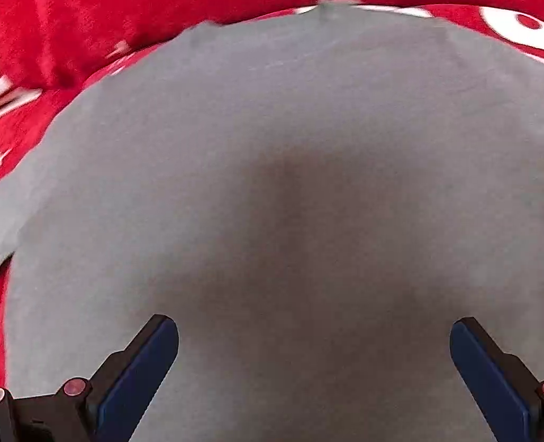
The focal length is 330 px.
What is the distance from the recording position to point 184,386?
143 millimetres

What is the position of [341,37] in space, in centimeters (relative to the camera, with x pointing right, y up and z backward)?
(5.4, 15.4, -23.7)

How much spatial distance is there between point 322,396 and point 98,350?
12.6 centimetres

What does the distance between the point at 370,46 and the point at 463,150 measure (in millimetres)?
119

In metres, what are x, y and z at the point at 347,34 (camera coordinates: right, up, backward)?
(0.060, 0.159, -0.238)

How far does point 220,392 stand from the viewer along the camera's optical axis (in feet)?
0.455

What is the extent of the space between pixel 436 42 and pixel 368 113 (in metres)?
0.108

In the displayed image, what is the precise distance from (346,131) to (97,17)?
28.7 cm

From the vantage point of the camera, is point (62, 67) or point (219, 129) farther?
point (62, 67)

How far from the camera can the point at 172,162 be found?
0.206 metres

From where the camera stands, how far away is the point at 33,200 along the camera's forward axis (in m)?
0.228

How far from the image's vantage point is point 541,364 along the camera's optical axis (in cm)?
10.8

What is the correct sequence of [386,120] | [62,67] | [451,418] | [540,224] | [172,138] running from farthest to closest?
1. [62,67]
2. [172,138]
3. [386,120]
4. [540,224]
5. [451,418]

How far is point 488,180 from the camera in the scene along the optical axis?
153mm

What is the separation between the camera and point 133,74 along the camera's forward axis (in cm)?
27.1

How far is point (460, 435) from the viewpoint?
4.23 inches

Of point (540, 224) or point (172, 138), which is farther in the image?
point (172, 138)

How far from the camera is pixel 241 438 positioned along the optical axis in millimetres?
128

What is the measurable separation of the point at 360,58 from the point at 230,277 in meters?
0.184

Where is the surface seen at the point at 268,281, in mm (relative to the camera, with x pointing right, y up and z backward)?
(-2, -29, -158)

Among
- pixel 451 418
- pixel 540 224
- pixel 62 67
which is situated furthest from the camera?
pixel 62 67

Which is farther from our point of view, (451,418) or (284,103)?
(284,103)
